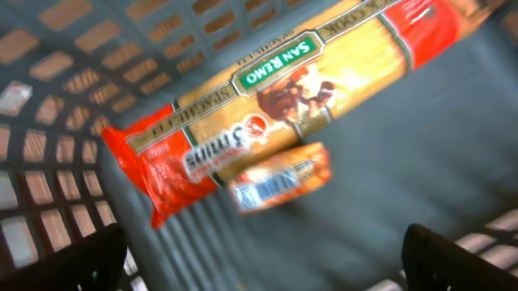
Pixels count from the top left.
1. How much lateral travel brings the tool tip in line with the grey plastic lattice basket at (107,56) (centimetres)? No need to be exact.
For the grey plastic lattice basket at (107,56): 11 cm left.
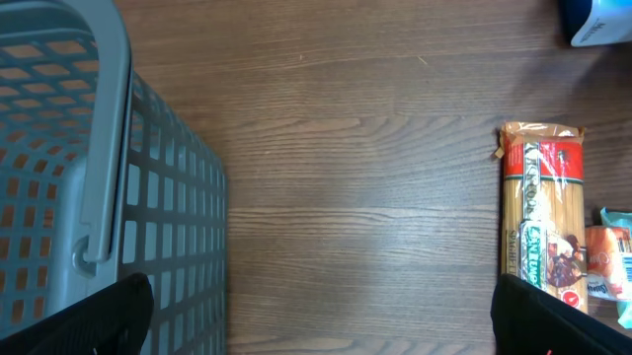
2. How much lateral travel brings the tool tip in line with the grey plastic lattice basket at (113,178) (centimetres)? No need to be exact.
For the grey plastic lattice basket at (113,178): 10 cm left.
